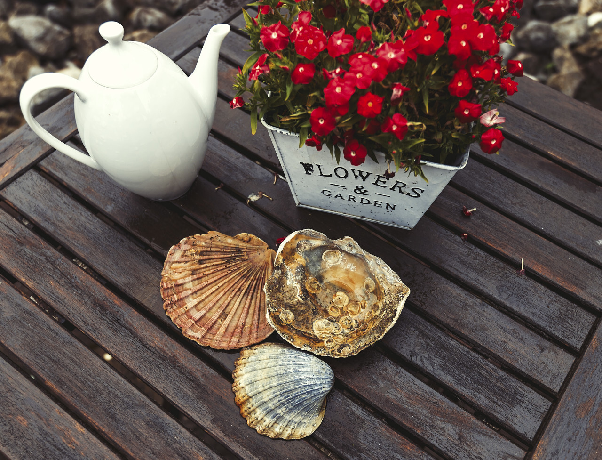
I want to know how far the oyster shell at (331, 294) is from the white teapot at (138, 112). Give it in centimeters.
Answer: 23.8
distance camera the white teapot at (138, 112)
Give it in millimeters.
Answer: 476
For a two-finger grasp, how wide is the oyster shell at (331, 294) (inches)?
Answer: 4.4
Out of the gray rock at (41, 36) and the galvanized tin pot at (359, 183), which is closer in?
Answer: galvanized tin pot
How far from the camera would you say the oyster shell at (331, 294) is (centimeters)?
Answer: 51.7
